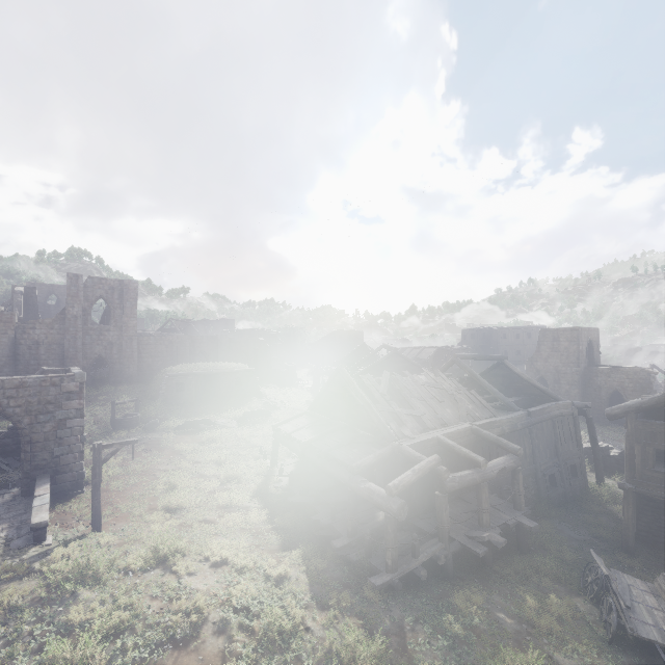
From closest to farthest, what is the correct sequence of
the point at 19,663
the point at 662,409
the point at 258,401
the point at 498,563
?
the point at 19,663, the point at 498,563, the point at 662,409, the point at 258,401

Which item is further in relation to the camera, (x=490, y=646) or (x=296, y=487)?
(x=296, y=487)

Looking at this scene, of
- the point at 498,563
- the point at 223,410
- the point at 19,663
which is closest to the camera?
the point at 19,663

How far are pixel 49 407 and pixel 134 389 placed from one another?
18661mm

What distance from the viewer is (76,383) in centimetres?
1591

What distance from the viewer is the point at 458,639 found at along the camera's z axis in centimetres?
905

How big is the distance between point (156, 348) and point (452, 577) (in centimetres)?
3519

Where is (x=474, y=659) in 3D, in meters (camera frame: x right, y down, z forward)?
(3.62, 8.34, 8.48)

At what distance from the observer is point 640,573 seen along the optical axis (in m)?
13.2

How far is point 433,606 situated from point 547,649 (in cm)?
296

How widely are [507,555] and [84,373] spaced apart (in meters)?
20.8

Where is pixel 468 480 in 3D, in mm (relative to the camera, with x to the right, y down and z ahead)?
(5241, 5723, 12852)

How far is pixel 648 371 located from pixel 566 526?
1048 inches

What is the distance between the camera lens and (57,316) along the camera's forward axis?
31.6 metres

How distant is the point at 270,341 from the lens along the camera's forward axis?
230 ft

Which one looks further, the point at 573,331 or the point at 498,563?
the point at 573,331

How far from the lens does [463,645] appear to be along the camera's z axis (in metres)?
8.88

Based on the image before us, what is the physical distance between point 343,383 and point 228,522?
8.24 metres

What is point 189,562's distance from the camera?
35.8 ft

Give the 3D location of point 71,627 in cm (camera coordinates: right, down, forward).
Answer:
(-645, 727, 820)

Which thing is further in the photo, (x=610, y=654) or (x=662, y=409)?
(x=662, y=409)

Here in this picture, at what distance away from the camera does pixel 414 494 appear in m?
14.4

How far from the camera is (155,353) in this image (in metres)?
36.8
